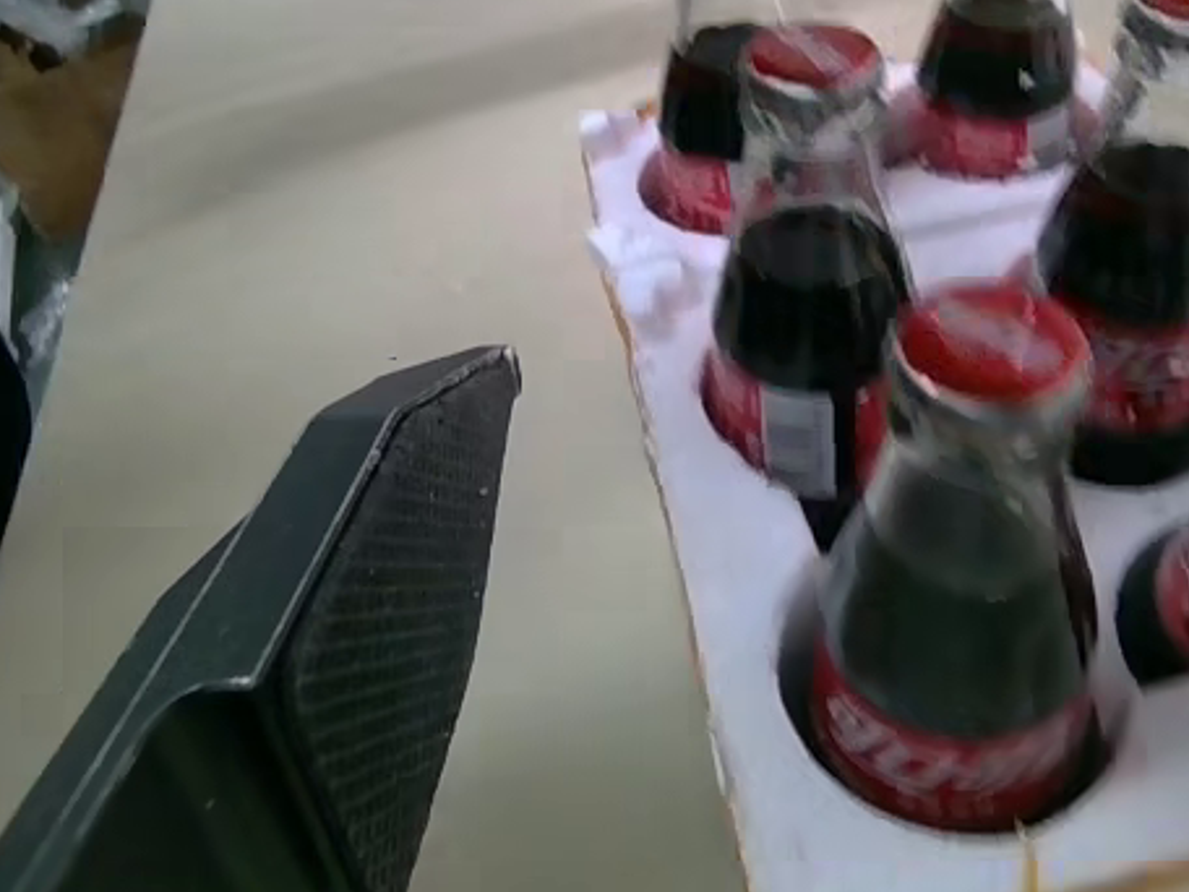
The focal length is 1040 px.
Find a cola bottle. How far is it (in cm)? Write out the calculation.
Position in the image: (953, 702)
Edge pixels: (830, 556), (1083, 556)
Span in pixels = 1083 - 830 = 253 px
Real span ≈ 4.0 cm
Distance from the camera = focal length · real span / span in pixels = 1040 · 4.0 / 253 = 16.4 cm
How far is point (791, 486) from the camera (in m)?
0.23
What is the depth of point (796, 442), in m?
0.23
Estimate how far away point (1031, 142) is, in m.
0.31
